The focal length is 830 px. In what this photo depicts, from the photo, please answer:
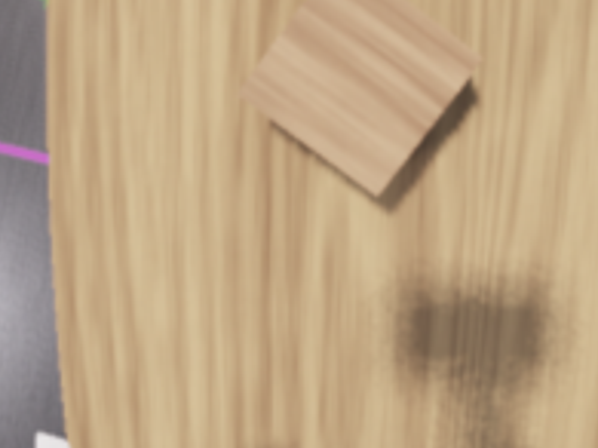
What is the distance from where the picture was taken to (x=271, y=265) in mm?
234

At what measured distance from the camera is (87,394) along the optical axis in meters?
0.247

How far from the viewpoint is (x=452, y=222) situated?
226mm

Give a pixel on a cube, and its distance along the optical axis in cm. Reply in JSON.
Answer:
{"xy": [360, 75], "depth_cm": 18.2}

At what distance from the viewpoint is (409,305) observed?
0.762 feet

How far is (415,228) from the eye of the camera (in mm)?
228

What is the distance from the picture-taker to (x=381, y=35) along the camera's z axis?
18.0 centimetres

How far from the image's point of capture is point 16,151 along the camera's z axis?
0.771ft
